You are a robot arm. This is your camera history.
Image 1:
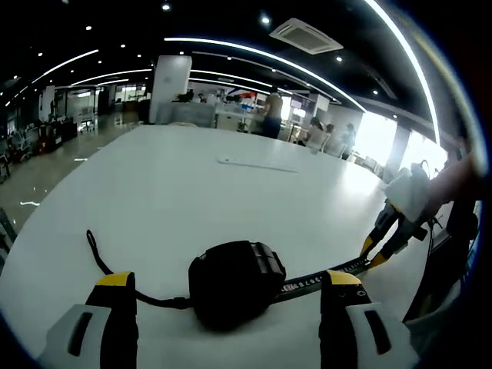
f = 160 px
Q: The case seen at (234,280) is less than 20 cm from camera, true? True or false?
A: true
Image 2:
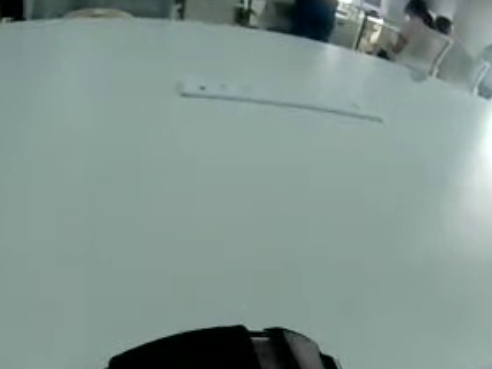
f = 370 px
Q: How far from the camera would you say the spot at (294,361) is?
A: It's about 7.8 cm away.
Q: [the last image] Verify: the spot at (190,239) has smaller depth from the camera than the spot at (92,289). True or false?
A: false
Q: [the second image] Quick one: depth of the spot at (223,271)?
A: About 21.4 cm.
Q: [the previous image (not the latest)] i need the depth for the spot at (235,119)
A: Maybe 289.1 cm.
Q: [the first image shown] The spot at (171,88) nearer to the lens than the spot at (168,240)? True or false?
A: false
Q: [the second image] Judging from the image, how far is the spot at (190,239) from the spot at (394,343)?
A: Approximately 14.1 cm.
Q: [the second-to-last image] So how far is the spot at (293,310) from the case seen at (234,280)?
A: Close to 11.4 cm.
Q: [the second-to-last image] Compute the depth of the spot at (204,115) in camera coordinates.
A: It's about 107.0 cm away.
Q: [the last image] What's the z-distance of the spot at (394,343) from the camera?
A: The depth is 19.2 cm.
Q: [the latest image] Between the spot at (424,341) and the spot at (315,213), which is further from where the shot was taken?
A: That's the spot at (315,213).
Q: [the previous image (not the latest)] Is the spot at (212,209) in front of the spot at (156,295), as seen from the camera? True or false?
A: false
